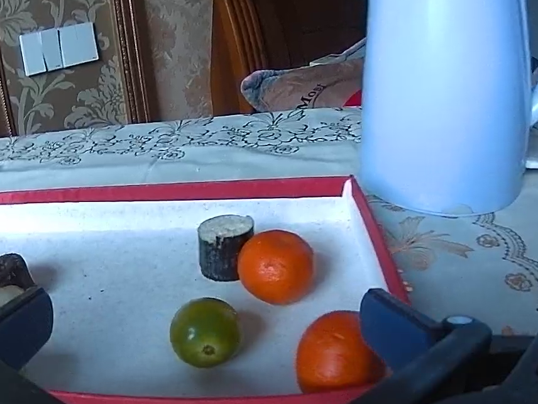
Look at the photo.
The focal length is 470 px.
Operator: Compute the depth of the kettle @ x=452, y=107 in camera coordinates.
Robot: Approximately 30 centimetres.
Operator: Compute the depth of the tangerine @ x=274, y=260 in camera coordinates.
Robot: Approximately 24 centimetres.
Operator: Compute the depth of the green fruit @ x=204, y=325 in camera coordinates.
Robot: Approximately 20 centimetres.
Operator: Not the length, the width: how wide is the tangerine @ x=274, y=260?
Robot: Just about 4 centimetres.
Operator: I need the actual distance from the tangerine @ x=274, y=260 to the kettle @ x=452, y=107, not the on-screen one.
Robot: I get 18 centimetres.
